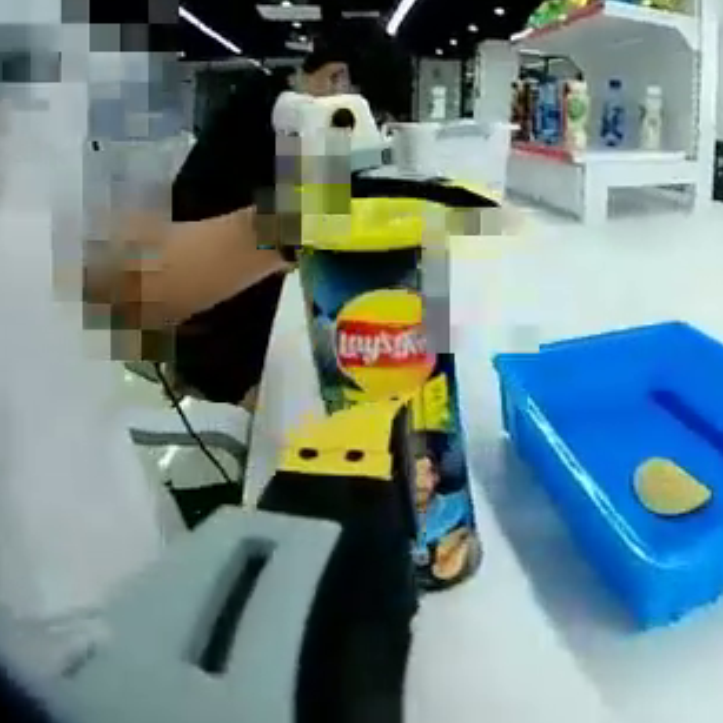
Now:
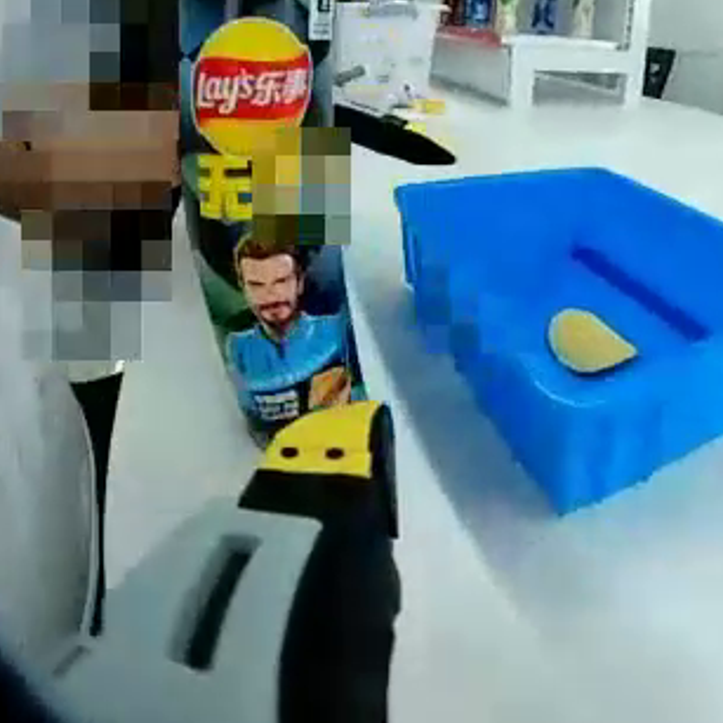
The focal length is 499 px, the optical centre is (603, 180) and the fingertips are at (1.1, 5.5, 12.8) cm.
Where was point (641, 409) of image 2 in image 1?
[717, 546]
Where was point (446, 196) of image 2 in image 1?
[539, 363]
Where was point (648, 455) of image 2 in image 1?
[719, 583]
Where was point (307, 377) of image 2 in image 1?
[436, 538]
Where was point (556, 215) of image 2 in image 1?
[639, 367]
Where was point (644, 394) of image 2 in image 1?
[720, 532]
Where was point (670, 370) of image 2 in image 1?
out of view
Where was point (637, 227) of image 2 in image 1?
[710, 375]
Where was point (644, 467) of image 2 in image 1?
[716, 591]
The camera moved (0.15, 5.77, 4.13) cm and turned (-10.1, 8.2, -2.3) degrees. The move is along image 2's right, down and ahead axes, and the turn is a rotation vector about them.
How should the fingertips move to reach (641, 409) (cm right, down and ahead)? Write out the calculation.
In image 1: (717, 546)
Lens distortion: too large to triangulate
Depth: about 15.7 cm
Right of the camera: about 1.3 cm
Down from the camera: about 7.8 cm
Offset = (right, down, depth) - fingertips = (1.3, 7.8, 15.7) - (1.1, 5.5, 12.8) = (0.2, 2.3, 2.9) cm
If I closed now, would that point be between the fingertips? no
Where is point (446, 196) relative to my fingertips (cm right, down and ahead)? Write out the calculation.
In image 1: (539, 363)
Lens distortion: too large to triangulate
Depth: about 32.1 cm
Right of the camera: about -10.5 cm
Down from the camera: about 1.1 cm
Offset = (right, down, depth) - fingertips = (-10.5, 1.1, 32.1) - (1.1, 5.5, 12.8) = (-11.6, -4.4, 19.3) cm
If I closed now, would that point be between the fingertips? no
